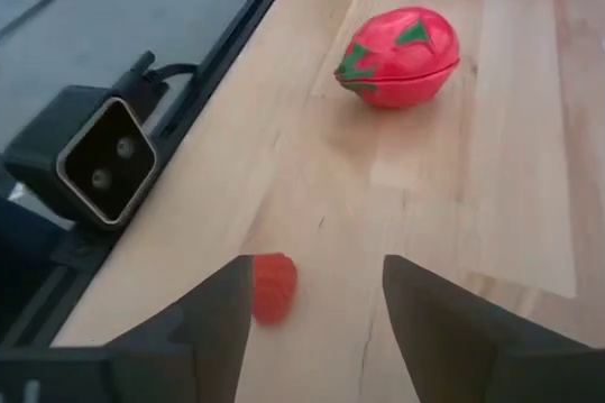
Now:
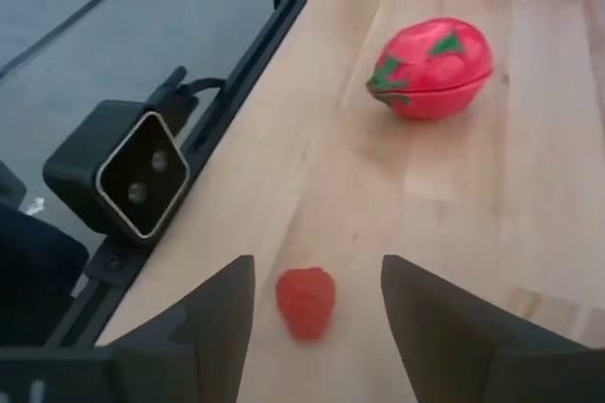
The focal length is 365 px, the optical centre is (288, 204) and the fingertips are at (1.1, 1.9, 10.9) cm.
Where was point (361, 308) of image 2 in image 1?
[324, 293]
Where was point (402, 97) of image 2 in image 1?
[370, 85]
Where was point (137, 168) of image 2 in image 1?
[101, 155]
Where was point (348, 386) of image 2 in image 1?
[309, 368]
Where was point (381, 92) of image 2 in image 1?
[348, 80]
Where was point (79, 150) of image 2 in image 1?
[40, 136]
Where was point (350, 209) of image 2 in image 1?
[317, 197]
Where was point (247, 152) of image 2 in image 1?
[217, 139]
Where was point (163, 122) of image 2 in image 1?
[129, 109]
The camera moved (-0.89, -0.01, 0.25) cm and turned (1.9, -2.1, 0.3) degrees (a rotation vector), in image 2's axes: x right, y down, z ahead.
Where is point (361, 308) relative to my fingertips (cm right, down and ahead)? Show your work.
Same point in image 1: (324, 293)
Lens distortion: small
Without the rotation = (324, 293) rotated by (-1.9, 2.1, -0.3) degrees = (338, 306)
Shift in x = 338 - 361 = -23 px
Pixels from centre = 338 - 288 = 50 px
Depth = (focal length * move right - pixels from centre * move ahead) / shift = (365 * (-0.89) - 50 * 0.25) / (-23) = (-324.85 - 12.5) / (-23) = -337.35 / (-23) = 14.7 cm
Right of the camera = (x - centre x) * depth / focal length = (361 - 288) * 14.7 / 365 = 2.9 cm
Down from the camera = (y - centre y) * depth / focal length = (308 - 204) * 14.7 / 365 = 4.2 cm
Offset = (right, down, depth) - fingertips = (2.9, 4.2, 14.7) - (1.1, 1.9, 10.9) = (1.8, 2.3, 3.8) cm
Between the fingers? no
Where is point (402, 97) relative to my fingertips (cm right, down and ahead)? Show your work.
Same point in image 1: (370, 85)
Lens distortion: small
Without the rotation = (370, 85) rotated by (-1.9, 2.1, -0.3) degrees = (383, 97)
Shift in x = 383 - 402 = -19 px
Pixels from centre = 383 - 288 = 95 px
Depth = (focal length * move right - pixels from centre * move ahead) / shift = (365 * (-0.89) - 95 * 0.25) / (-19) = (-324.85 - 23.75) / (-19) = -348.6 / (-19) = 18.3 cm
Right of the camera = (x - centre x) * depth / focal length = (402 - 288) * 18.3 / 365 = 5.7 cm
Down from the camera = (y - centre y) * depth / focal length = (97 - 204) * 18.3 / 365 = -5.4 cm
Offset = (right, down, depth) - fingertips = (5.7, -5.4, 18.3) - (1.1, 1.9, 10.9) = (4.6, -7.3, 7.4) cm
Between the fingers? no
